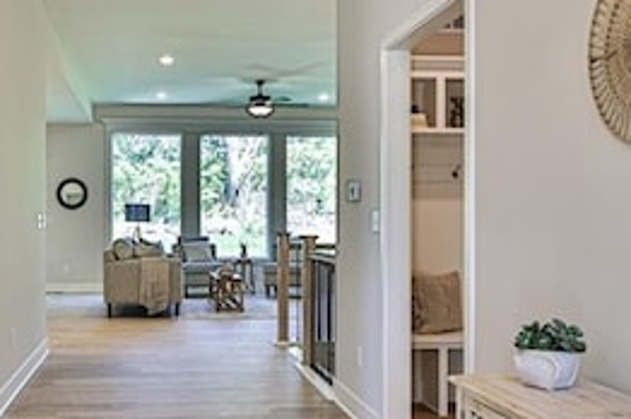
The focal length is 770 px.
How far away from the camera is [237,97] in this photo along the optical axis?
1115 cm

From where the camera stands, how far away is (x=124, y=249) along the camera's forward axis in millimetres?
8973

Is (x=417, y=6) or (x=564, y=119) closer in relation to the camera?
(x=564, y=119)

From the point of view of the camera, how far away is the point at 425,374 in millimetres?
4827

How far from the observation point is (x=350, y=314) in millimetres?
4594

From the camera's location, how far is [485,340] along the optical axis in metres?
2.83

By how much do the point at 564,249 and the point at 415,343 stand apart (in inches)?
87.8

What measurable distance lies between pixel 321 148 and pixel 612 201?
10490 mm

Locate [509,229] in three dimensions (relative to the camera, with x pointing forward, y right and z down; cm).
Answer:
(267, 62, 7)

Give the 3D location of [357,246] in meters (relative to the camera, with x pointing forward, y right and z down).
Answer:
(4.42, 0.22, 0.21)

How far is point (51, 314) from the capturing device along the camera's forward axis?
29.2ft

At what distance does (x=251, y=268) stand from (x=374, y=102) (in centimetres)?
788

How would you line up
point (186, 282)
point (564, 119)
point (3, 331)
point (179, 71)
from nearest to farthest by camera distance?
1. point (564, 119)
2. point (3, 331)
3. point (179, 71)
4. point (186, 282)

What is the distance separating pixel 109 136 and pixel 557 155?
33.1ft

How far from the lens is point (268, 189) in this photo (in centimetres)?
1228

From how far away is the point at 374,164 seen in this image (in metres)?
4.09

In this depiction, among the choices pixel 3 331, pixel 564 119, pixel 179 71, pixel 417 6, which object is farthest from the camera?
pixel 179 71

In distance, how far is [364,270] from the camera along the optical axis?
427 centimetres

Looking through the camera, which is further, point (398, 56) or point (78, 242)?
point (78, 242)

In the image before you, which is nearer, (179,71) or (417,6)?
(417,6)

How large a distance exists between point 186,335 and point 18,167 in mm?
3126

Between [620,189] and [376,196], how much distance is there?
6.61ft

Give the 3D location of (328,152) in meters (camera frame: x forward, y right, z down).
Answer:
(12.56, 0.15, -0.90)
